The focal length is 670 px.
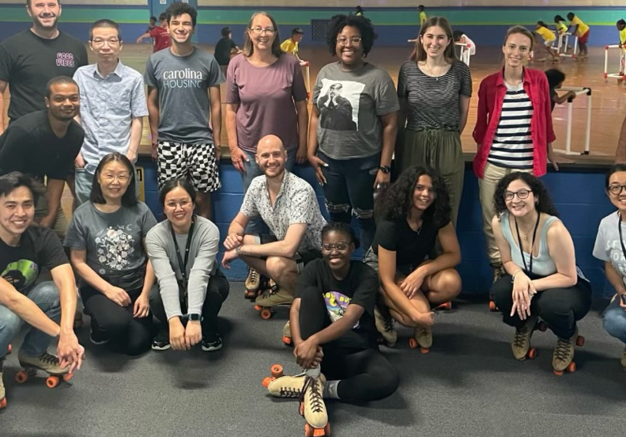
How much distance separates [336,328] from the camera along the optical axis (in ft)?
8.76

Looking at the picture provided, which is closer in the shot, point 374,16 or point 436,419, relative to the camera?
point 436,419

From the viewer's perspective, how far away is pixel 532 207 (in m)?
2.87

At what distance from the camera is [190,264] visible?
3.12 meters

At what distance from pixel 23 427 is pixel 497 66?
12.2 m

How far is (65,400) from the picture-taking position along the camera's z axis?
108 inches

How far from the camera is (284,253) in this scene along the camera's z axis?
3190 millimetres

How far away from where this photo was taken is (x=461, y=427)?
251cm

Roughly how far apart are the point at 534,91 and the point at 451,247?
0.87 metres

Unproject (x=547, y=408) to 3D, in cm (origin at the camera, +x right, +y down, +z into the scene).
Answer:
(93, 75, 263)

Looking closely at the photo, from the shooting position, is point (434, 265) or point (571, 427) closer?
point (571, 427)

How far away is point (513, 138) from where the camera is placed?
3256mm

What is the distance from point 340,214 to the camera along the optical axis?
3.57 m

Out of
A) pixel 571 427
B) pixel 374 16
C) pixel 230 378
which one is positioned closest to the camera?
pixel 571 427

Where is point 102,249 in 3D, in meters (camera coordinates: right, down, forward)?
(-0.97, 0.14, 3.11)

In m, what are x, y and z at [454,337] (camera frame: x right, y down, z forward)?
(0.70, 0.59, 3.29)

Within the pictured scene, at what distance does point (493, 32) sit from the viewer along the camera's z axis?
20786 millimetres

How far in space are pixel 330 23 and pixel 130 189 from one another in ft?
4.14

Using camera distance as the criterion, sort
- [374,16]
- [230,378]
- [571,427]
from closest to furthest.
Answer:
[571,427], [230,378], [374,16]

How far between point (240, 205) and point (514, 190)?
1728 mm

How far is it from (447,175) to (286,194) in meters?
0.84

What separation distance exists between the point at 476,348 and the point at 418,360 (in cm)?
31

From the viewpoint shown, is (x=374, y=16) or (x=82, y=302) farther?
(x=374, y=16)
